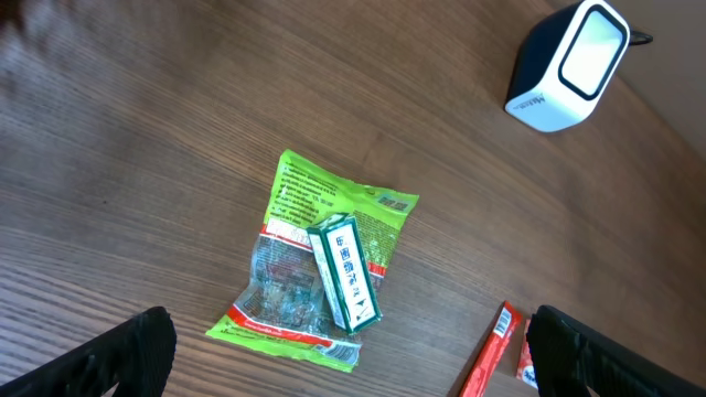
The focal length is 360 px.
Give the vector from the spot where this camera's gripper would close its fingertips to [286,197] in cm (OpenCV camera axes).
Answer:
(-5.3, -3.5, 19.5)

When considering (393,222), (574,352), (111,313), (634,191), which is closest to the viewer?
(574,352)

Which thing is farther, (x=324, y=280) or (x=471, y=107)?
(x=471, y=107)

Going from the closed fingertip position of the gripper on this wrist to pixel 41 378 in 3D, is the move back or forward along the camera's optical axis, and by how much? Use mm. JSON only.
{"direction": "back", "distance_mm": 35}

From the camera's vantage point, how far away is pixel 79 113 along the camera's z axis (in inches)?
9.98

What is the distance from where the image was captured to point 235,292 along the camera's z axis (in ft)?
0.978

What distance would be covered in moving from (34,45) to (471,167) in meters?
0.396

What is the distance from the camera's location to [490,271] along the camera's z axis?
42.0 cm

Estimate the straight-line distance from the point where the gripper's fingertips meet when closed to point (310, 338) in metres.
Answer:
0.219

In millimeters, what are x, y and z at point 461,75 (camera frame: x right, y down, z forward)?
(122, -140, 403)

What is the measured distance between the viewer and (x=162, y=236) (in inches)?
10.83

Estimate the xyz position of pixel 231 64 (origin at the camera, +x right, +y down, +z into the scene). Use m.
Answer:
(-0.102, -0.113, 0.298)

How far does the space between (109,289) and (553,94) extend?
0.450 m

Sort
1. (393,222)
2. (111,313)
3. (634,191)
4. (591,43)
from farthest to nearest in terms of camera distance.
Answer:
(634,191)
(591,43)
(393,222)
(111,313)

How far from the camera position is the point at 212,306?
29.0cm

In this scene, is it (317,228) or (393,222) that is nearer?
(317,228)

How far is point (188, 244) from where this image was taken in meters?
0.283

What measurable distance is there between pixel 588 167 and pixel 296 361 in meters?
0.464

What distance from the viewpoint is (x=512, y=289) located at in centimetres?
43.4

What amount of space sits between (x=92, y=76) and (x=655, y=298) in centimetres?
78.9

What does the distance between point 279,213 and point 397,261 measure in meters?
0.140

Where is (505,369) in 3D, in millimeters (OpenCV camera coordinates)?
(184, 206, 430)

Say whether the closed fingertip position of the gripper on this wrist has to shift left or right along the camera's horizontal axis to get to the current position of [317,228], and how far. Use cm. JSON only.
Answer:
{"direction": "left", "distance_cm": 2.8}

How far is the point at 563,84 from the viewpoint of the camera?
0.381 meters

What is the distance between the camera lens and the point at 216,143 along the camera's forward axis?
293 millimetres

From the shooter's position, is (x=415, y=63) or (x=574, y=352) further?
(x=415, y=63)

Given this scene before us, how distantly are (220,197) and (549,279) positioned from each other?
0.417 meters
